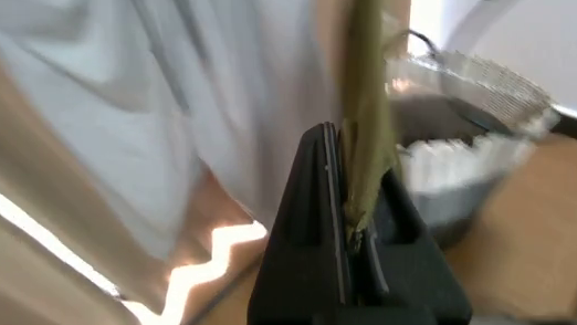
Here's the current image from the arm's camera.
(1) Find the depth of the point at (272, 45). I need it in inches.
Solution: 15.3
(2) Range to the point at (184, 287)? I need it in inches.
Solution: 41.9
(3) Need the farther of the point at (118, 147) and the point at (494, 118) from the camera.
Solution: point at (494, 118)
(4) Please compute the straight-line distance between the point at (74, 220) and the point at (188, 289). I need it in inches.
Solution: 17.9
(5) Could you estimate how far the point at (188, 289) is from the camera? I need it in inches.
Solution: 41.7
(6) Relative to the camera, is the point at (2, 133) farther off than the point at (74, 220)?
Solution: no
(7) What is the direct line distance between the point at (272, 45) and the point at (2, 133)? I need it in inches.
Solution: 17.8
